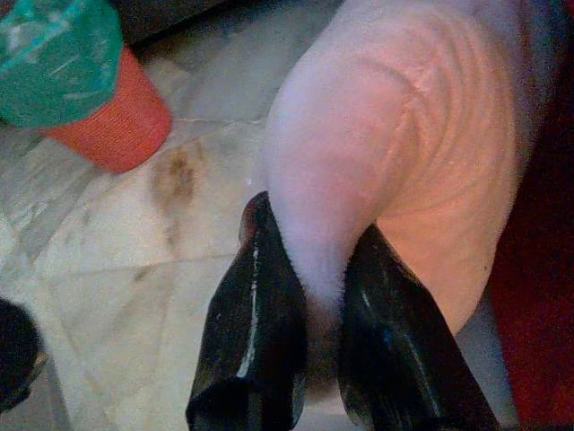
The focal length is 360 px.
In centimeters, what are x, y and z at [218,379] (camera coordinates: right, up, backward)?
(-1.0, -2.6, -5.6)

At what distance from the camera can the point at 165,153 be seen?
764 millimetres

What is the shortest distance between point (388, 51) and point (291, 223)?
0.05 m

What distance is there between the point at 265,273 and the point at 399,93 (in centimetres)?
4.8

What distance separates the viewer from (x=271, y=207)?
0.07 meters

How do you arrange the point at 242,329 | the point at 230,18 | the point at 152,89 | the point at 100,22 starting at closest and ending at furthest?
the point at 242,329 → the point at 100,22 → the point at 152,89 → the point at 230,18

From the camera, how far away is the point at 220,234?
1.938ft

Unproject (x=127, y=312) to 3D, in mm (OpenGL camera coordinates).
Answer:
(-257, -163, -589)

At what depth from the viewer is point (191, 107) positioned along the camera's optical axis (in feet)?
2.64

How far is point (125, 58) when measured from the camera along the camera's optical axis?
66.2 cm

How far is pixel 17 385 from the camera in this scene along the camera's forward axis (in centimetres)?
27.5

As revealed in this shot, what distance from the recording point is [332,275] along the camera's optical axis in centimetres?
6.4

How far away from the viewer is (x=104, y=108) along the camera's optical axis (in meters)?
0.64

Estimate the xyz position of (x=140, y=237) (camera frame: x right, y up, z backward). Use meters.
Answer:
(-0.267, -0.047, -0.667)

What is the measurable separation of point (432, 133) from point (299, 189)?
0.142 feet

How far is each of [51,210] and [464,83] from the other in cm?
94.1

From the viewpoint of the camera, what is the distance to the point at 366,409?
0.06m

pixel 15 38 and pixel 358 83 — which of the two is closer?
pixel 358 83

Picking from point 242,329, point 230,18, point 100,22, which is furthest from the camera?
point 230,18

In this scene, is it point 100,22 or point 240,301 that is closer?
point 240,301

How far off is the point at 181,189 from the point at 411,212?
2.092ft

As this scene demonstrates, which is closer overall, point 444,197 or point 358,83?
point 358,83

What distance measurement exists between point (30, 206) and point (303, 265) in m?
1.03
